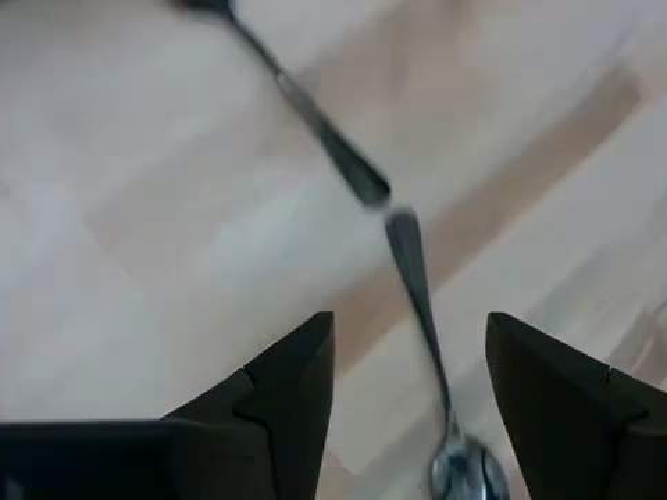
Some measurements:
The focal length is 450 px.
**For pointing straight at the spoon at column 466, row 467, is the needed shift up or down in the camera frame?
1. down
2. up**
1

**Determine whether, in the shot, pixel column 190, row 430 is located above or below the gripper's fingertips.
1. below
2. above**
1

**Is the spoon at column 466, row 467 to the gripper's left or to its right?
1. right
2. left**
1

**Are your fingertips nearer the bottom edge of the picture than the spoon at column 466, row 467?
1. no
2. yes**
1

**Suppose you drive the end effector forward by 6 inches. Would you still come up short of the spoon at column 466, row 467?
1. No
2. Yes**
1

